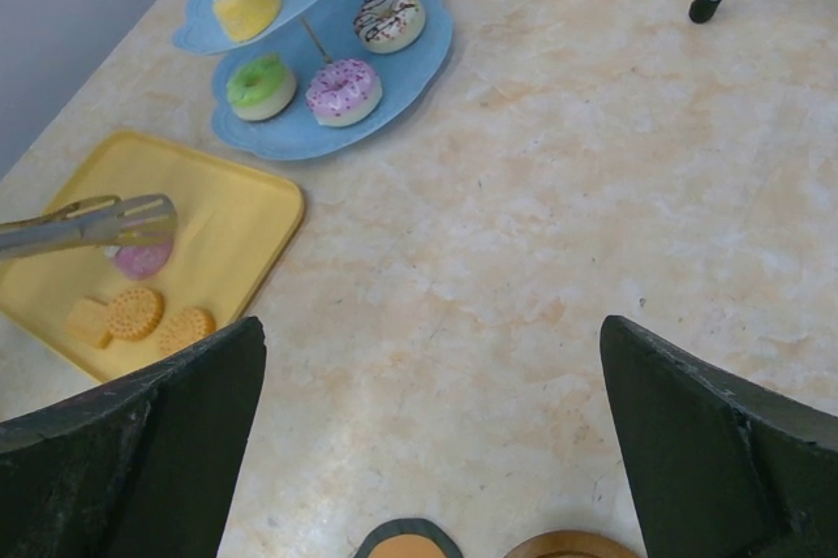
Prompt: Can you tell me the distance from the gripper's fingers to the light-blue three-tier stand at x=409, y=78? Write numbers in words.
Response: forty-one centimetres

